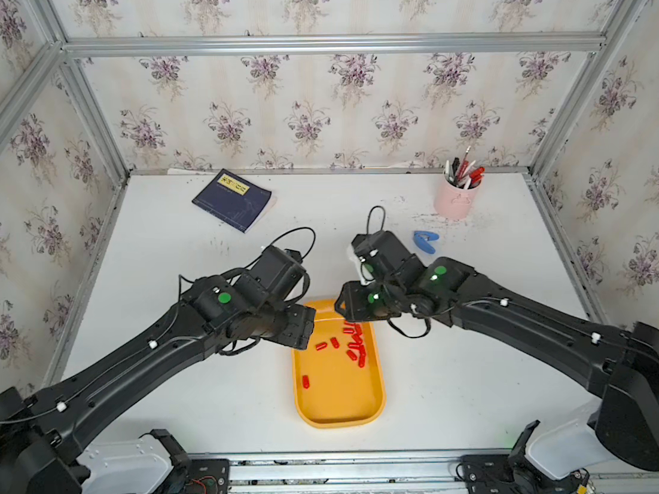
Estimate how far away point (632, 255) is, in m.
0.940
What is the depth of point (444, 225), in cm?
110.8
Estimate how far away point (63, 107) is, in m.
1.006
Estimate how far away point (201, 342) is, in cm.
49.4
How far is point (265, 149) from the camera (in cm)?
121.8
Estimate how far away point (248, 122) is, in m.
1.149
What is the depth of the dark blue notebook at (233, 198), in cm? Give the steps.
Endpoints: (221, 219), (245, 178)
Physical size: about 12.8 cm
Size in the image = sqrt((245 - 221)^2 + (219 - 178)^2) = 48 px
Focal length: about 440 px
Depth = focal length * physical size / size in the image = 440 * 12.8 / 48 = 117.3 cm
